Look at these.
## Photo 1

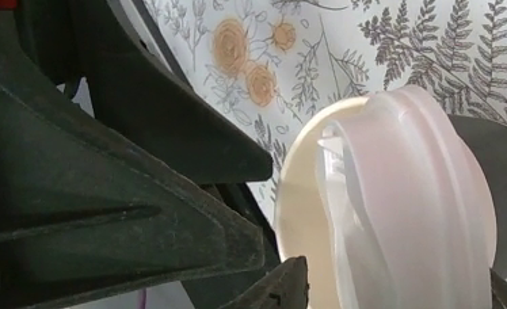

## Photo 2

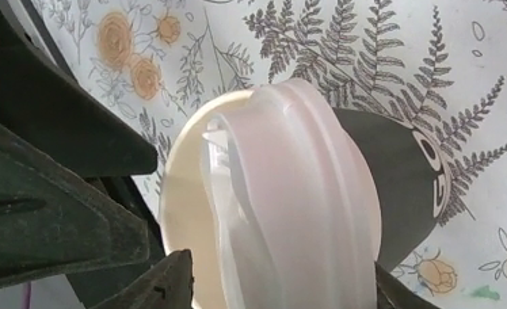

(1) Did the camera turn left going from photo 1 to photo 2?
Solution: no
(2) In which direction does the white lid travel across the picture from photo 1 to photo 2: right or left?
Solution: left
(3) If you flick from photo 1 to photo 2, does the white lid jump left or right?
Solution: left
